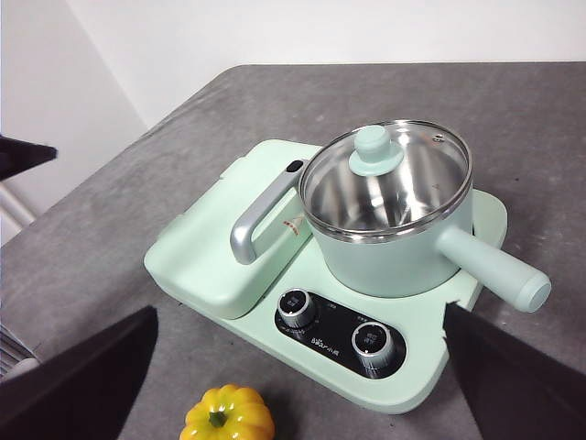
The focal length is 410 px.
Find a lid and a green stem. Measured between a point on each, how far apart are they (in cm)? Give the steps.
Lid: pixel (391, 178), depth: about 37.2 cm
Green stem: pixel (218, 417), depth: about 35.7 cm
Difference across the image: about 25.7 cm
Depth difference = 37.2 - 35.7 = 1.5 cm
Total distance = sqrt(difference across the image^2 + depth difference^2) = sqrt(25.7^2 + 1.5^2) = 25.7 cm
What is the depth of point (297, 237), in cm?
45.7
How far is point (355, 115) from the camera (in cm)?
73.5
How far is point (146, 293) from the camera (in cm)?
57.6
